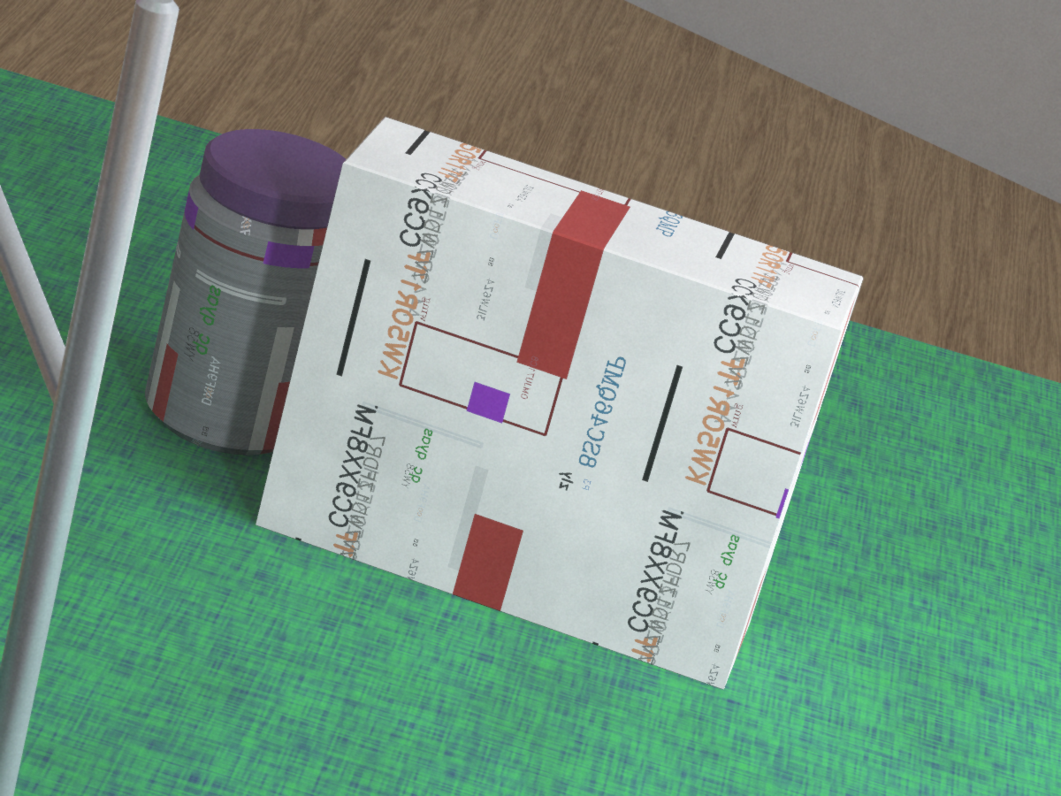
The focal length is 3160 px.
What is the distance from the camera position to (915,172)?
435.1 centimetres

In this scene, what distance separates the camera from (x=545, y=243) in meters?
1.202

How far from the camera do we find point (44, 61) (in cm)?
394.3

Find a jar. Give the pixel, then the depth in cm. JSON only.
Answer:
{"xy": [241, 288], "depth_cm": 128.8}

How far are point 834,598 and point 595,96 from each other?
2.996 metres

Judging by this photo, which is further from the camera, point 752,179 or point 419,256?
point 752,179

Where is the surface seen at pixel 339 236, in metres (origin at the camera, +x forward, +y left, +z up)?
(1.222, 0.074, 0.062)

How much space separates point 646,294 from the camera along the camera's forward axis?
3.937 feet

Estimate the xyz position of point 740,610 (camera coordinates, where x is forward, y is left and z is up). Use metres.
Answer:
(1.244, -0.083, -0.084)

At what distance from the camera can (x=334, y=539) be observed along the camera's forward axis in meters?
1.276

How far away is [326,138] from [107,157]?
316.1 cm

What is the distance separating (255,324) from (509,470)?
130 millimetres

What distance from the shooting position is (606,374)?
1.217 metres

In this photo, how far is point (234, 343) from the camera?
1.299m

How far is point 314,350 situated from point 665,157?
9.694 feet

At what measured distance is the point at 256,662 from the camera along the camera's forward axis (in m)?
1.194

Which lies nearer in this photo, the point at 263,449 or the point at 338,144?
the point at 263,449

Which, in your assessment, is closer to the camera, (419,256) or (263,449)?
(419,256)
